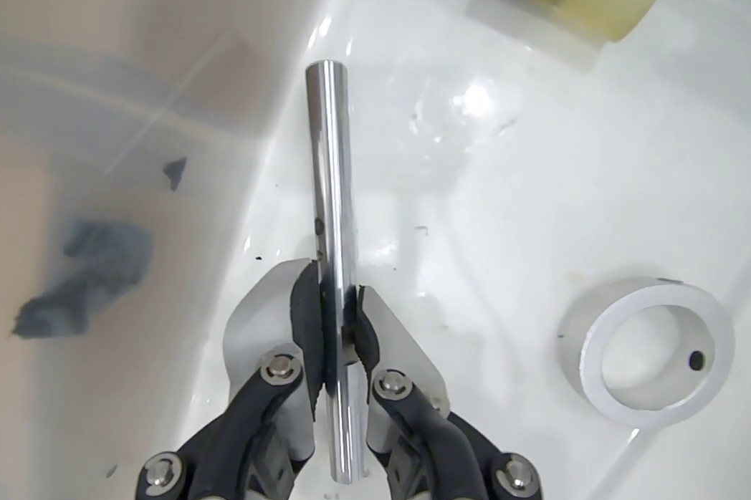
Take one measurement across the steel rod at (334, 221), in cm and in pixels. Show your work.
Real size ≈ 14.9 cm
Edges: (325, 60), (350, 482)
Size in the image = √((350 - 325)² + (482 - 60)²) = 423 px
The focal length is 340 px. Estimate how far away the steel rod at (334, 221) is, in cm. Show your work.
Distance from the camera = focal length · real size / size in the image = 340 · 14.9 / 423 = 12.0 cm
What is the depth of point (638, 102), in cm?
9.6
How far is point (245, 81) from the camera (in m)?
0.105
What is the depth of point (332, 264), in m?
0.121
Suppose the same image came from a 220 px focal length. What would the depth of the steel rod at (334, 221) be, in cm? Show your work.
Distance from the camera = focal length · real size / size in the image = 220 · 14.9 / 423 = 7.7 cm
